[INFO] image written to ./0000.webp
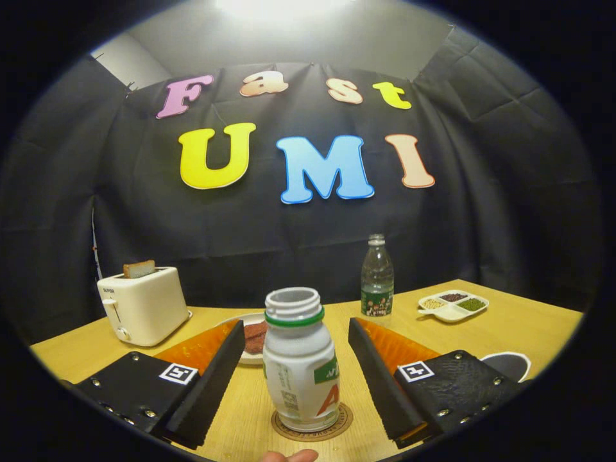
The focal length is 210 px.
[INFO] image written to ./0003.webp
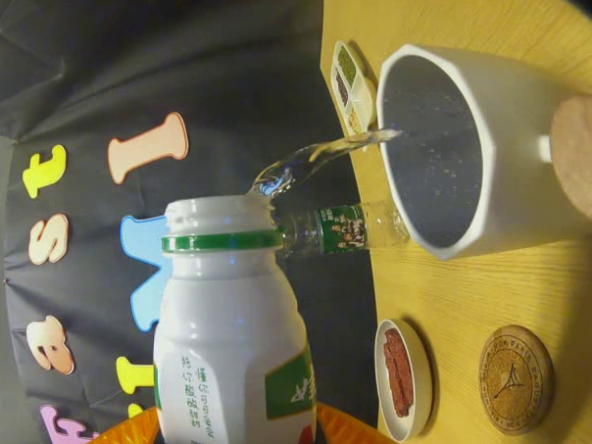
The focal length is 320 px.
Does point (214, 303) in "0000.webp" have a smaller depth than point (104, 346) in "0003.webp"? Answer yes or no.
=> Yes.
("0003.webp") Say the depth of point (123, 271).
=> 79.1 centimetres.
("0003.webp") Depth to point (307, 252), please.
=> 41.7 centimetres.
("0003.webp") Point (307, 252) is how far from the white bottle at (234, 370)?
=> 34.5 centimetres.
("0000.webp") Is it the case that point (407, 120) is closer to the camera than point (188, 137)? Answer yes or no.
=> No.
